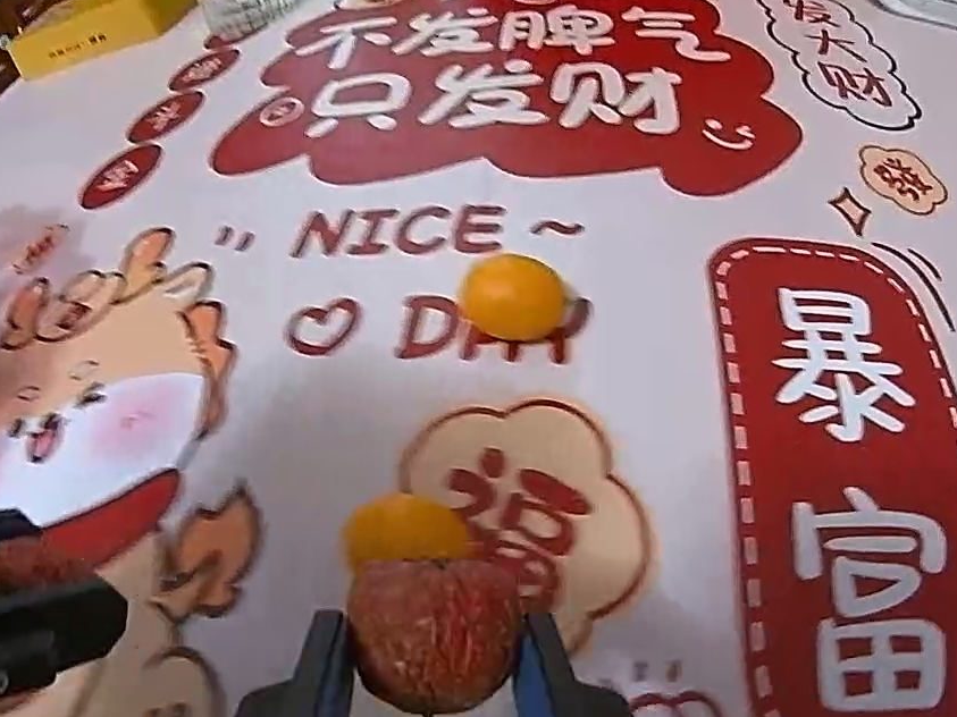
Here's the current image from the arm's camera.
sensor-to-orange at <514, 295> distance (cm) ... 22.8
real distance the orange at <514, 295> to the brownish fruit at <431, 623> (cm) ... 14.5
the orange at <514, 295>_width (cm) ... 3.6
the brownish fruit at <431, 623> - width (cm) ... 2.7
